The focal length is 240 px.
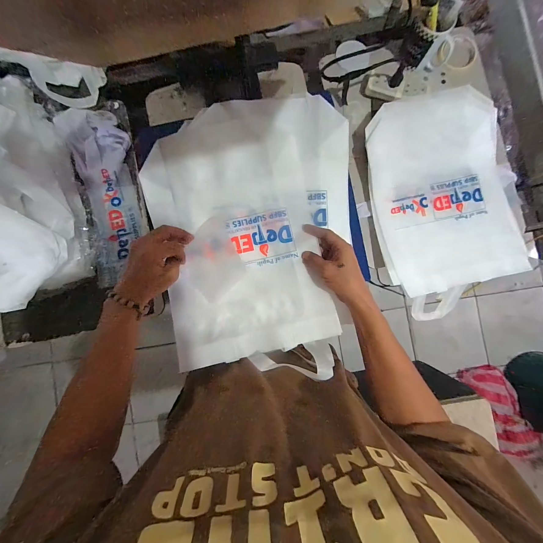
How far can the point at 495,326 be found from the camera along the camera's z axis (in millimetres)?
1274

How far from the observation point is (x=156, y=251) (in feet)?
1.197

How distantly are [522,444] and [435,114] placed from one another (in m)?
1.432

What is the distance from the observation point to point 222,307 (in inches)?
17.33

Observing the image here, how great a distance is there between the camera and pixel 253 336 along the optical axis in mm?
434

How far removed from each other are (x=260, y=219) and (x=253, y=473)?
0.365 metres

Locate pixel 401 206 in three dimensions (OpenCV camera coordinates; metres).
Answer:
(0.304, -0.152, 0.565)

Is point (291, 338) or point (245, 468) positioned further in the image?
point (291, 338)

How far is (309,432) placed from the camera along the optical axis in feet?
0.870

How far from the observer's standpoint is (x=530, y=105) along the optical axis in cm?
70.2

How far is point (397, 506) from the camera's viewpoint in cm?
18.7

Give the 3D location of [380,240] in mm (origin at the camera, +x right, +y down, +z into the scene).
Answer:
(252, -72, 559)

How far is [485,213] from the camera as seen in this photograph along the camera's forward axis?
55.0 cm

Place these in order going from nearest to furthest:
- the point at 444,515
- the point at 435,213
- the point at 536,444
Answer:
the point at 444,515
the point at 435,213
the point at 536,444

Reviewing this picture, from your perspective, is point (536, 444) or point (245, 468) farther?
point (536, 444)

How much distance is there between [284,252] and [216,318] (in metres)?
0.174

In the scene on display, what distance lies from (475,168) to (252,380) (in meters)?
0.669

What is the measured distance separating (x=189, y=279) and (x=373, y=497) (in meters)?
0.369

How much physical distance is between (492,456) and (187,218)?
1.807 ft

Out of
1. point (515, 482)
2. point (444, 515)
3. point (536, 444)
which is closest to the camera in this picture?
point (444, 515)

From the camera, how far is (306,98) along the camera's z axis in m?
0.436

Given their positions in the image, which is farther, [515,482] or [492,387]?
[492,387]

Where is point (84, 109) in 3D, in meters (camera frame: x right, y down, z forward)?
(-0.431, -0.374, 0.557)
